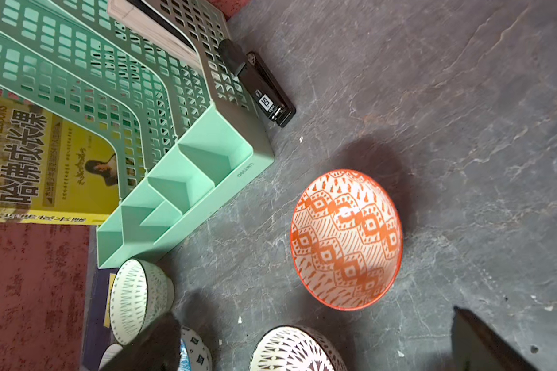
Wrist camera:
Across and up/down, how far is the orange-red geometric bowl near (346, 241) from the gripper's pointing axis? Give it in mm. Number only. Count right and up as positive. (37, -129)
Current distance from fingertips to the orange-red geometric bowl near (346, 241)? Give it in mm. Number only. 231
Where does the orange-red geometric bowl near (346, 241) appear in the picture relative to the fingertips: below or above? above
